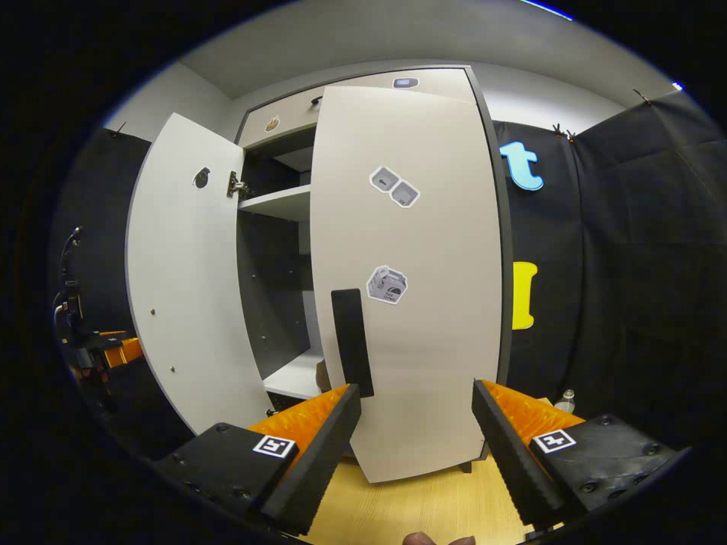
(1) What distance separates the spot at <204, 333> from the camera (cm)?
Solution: I'd say 34.8 cm.
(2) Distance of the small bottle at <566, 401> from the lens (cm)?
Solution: It's roughly 39.4 cm from the lens.
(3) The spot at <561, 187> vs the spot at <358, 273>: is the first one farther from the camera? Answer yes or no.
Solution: Yes.
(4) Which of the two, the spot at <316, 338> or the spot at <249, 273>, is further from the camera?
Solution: It would be the spot at <316, 338>.
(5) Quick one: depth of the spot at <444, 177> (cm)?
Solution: It's 31.0 cm away.
